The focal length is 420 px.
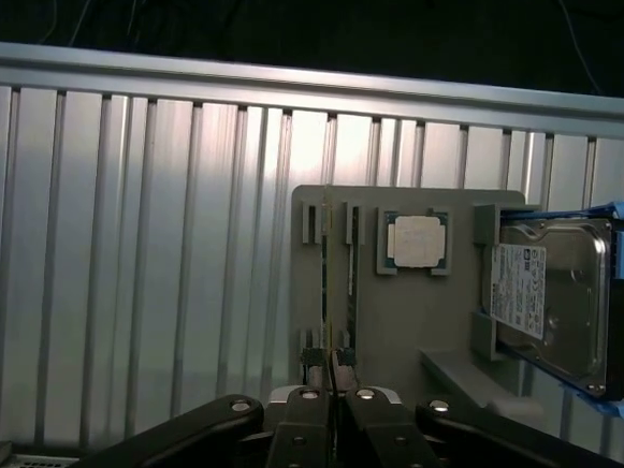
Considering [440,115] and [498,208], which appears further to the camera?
[440,115]

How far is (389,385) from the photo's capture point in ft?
1.208

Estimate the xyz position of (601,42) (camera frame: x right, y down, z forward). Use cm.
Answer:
(84.5, -55.9, 123.8)

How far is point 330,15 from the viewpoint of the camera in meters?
1.175

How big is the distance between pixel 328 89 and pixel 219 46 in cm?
92.2

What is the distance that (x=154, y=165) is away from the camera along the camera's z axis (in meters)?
0.365

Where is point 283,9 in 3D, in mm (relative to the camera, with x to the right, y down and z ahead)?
(-80, -626, 1165)

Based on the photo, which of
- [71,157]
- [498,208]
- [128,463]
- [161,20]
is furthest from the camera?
[161,20]

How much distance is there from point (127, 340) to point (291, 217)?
0.180m

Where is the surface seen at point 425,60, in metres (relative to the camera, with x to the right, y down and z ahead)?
(0.321, -0.490, 1.195)

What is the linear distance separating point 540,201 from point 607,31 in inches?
47.92

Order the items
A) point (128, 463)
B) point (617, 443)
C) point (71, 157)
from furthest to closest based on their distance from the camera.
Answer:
point (617, 443) → point (71, 157) → point (128, 463)

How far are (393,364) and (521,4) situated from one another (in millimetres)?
1272

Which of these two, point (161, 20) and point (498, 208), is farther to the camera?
point (161, 20)

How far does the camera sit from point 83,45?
1172 millimetres

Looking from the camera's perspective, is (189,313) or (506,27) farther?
(506,27)

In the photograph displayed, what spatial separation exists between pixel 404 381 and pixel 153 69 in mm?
349

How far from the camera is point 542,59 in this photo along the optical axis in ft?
4.014

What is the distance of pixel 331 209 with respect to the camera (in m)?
0.363

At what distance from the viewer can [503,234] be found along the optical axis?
33.3cm

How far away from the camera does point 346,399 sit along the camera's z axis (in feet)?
0.355

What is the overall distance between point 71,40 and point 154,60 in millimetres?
1058

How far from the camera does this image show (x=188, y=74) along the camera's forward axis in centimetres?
36.3
